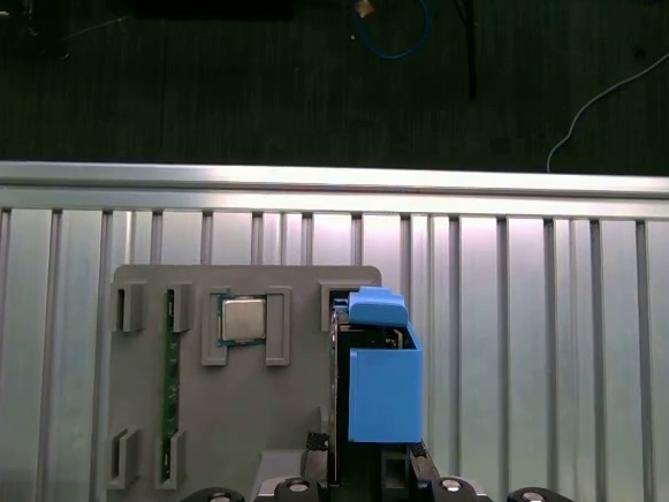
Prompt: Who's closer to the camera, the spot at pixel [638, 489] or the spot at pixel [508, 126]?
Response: The spot at pixel [638, 489] sits closer.

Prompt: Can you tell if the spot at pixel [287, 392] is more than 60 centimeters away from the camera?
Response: no

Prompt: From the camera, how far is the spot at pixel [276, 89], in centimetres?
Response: It's about 120 centimeters away.

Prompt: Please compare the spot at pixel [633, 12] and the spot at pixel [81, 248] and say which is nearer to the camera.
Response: The spot at pixel [81, 248] sits closer.

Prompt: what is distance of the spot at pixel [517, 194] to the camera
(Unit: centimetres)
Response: About 38 centimeters.

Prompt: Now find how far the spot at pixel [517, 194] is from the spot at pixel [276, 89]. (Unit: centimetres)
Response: approx 96 centimeters

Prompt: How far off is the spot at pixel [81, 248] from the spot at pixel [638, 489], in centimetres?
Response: About 48 centimeters.

